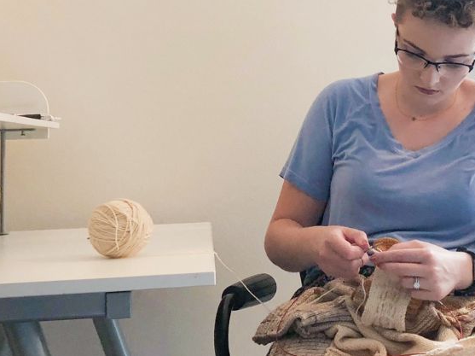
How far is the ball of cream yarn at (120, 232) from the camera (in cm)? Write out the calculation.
Edges: (87, 228), (153, 228)
Physical size ≈ 11.6 cm
Size in the image = 153 − 87 = 66 px
Focal length ≈ 730 px
Distance = focal length × physical size ÷ size in the image = 730 × 11.6 ÷ 66 = 128.3 cm
